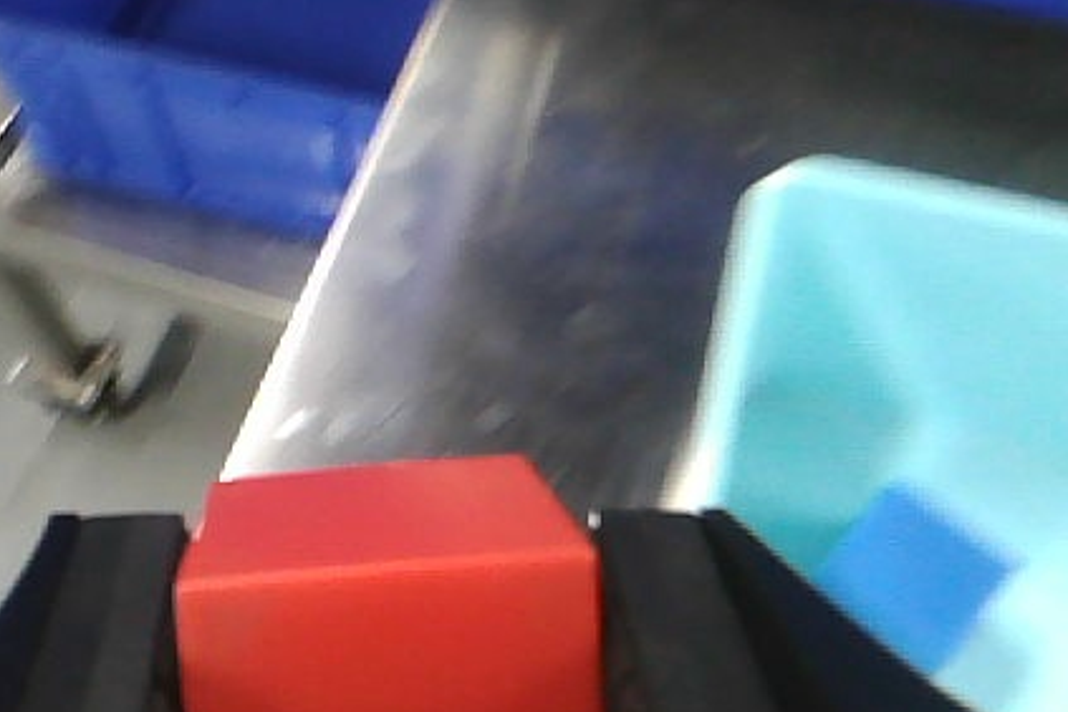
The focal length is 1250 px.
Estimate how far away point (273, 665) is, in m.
0.097
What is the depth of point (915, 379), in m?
0.358
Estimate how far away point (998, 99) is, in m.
0.459
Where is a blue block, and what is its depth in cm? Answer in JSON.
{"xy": [915, 564], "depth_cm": 32.2}
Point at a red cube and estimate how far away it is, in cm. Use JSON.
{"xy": [392, 693], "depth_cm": 9.8}
